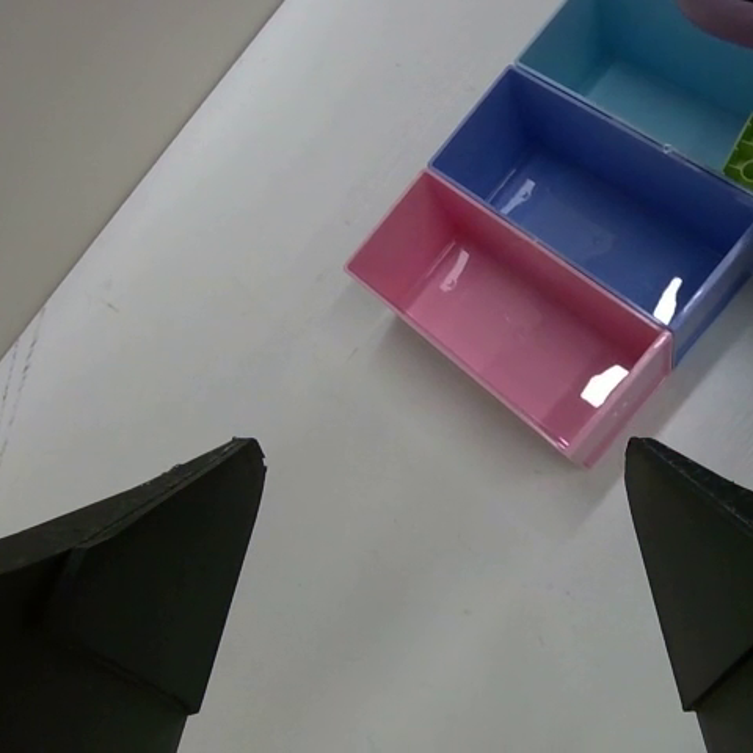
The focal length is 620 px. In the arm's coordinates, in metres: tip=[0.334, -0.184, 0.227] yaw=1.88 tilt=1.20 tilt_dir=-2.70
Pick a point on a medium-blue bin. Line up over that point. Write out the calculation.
Medium-blue bin: pixel (662, 231)
Going straight down, the gripper lands at: (578, 516)
Gap right in the picture ≈ 0.061 m
Gap up in the picture ≈ 0.161 m
Picture right, in the arm's axes = (cos(yaw), sin(yaw)) = (cos(1.88), sin(1.88)) = (-0.304, 0.953)
Picture up, in the arm's axes = (-sin(yaw), cos(yaw)) = (-0.953, -0.304)
Move = gap right · picture right + gap up · picture up = 0.061 · (-0.304, 0.953) + 0.161 · (-0.953, -0.304) = (-0.172, 0.009) m
New position = tip + move = (0.334, -0.184) + (-0.172, 0.009) = (0.162, -0.175) m
Distance to move = √((-0.172)² + 0.009²) = 0.172 m
Lined up to begin with (within 0.02 m)? 0.172 ≥ 0.02, so no
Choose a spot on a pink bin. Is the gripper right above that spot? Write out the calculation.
Pink bin: pixel (568, 356)
Going straight down, the gripper lands at: (578, 516)
Gap right in the picture ≈ 0.001 m
Gap up in the picture ≈ 0.092 m
Picture right, in the arm's axes = (cos(yaw), sin(yaw)) = (cos(1.88), sin(1.88)) = (-0.304, 0.953)
Picture up, in the arm's axes = (-sin(yaw), cos(yaw)) = (-0.953, -0.304)
Move = gap right · picture right + gap up · picture up = 0.001 · (-0.304, 0.953) + 0.092 · (-0.953, -0.304) = (-0.088, -0.027) m
New position = tip + move = (0.334, -0.184) + (-0.088, -0.027) = (0.246, -0.211) m
Distance to move = √((-0.088)² + (-0.027)²) = 0.092 m
Lined up (within 0.02 m)? 0.092 ≥ 0.02, so no
